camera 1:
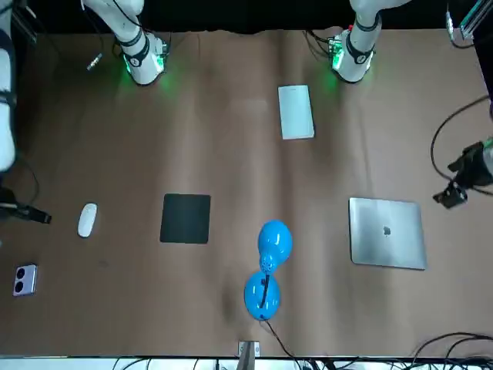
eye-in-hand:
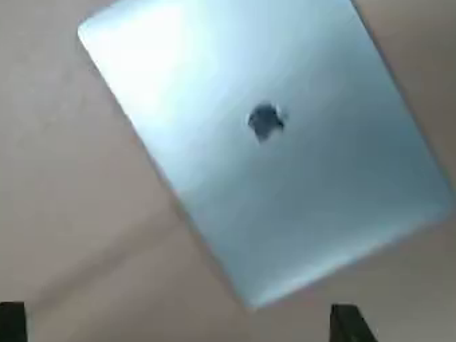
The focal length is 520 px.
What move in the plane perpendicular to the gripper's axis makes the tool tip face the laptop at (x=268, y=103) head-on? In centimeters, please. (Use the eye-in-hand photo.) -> 5.6 to the right / 4.6 up
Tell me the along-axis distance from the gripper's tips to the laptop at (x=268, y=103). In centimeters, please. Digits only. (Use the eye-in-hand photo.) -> 31.8
